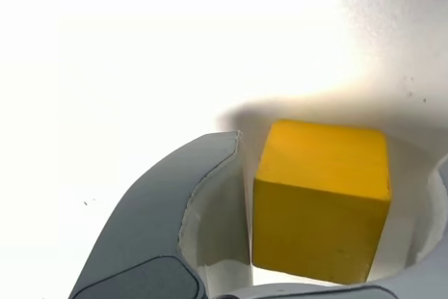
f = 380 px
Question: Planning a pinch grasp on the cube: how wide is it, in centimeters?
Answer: 3.9

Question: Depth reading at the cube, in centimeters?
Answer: 11.0

